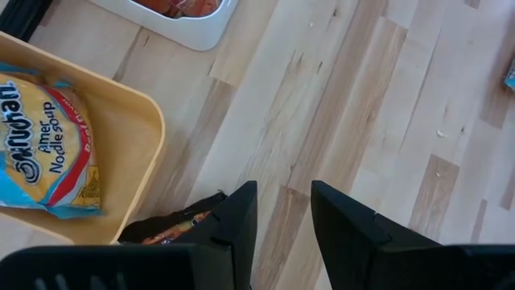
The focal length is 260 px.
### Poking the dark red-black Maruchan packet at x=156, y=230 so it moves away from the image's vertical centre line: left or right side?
right

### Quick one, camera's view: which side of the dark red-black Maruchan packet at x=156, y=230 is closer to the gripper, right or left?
right

